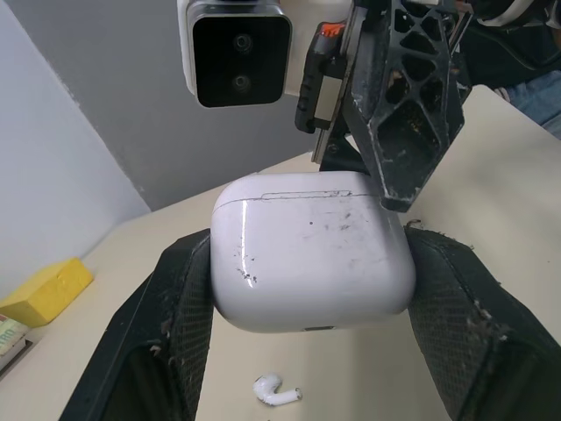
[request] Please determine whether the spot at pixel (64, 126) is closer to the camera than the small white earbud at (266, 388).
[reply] nope
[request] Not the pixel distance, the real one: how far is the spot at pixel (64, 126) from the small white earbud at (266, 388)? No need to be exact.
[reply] It's about 74 centimeters.
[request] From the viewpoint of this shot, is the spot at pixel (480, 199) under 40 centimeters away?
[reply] yep
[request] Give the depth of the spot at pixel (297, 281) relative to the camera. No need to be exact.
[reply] Around 8 centimeters.
